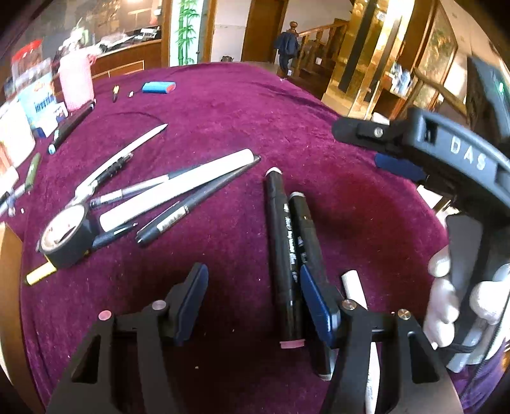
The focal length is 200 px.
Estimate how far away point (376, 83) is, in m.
1.365
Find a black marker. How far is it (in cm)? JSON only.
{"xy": [284, 259], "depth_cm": 12.4}
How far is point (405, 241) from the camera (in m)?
0.170
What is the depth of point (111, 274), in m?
0.109
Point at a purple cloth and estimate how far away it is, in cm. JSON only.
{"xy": [376, 227], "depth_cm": 17.4}
